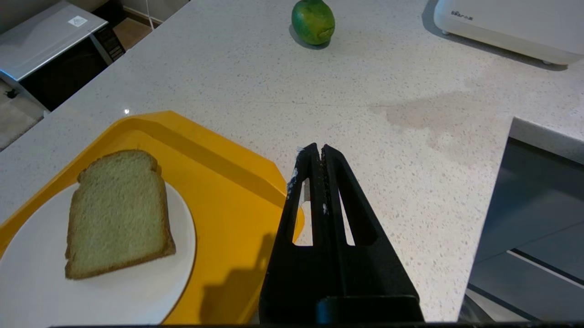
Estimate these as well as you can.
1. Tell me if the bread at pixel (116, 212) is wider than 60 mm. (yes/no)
yes
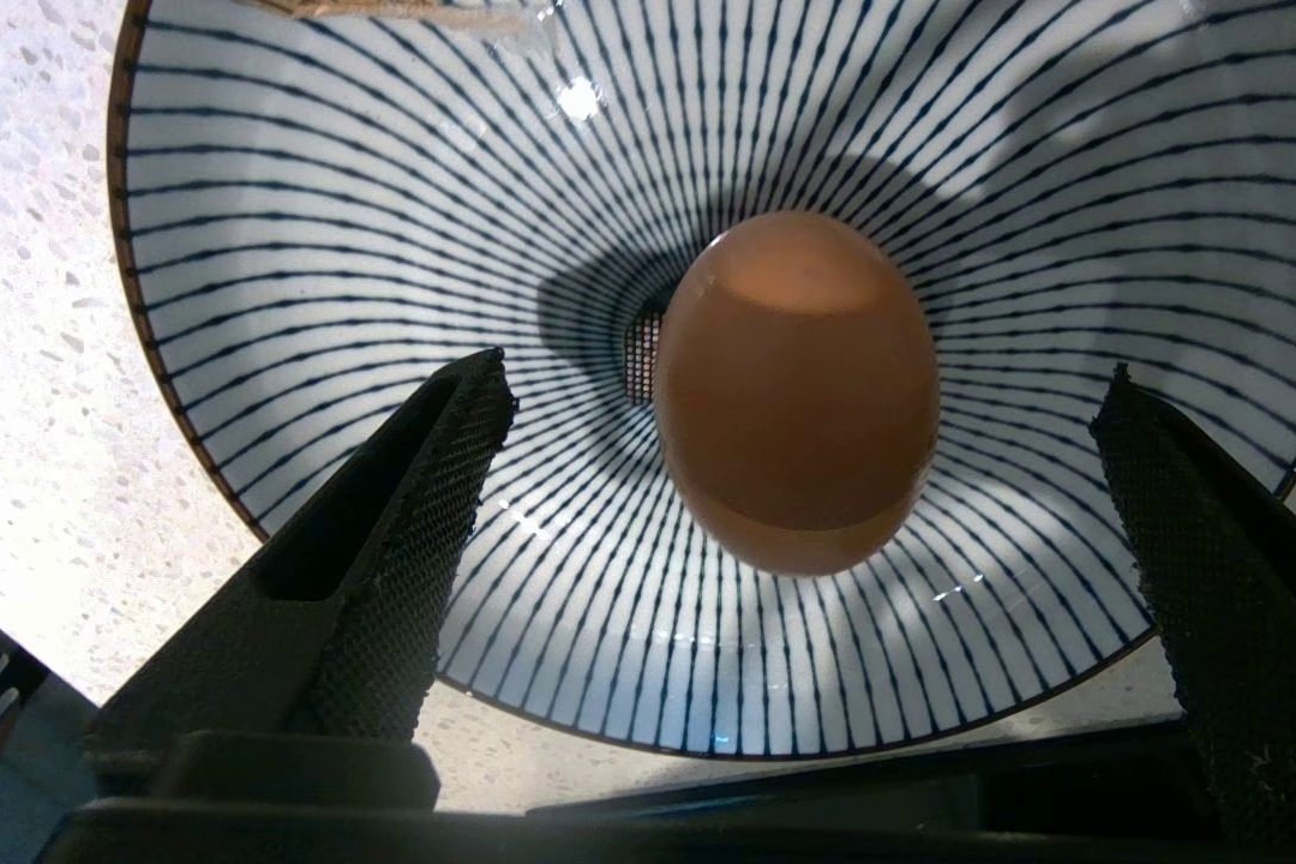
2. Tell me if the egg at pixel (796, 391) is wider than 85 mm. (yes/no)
no
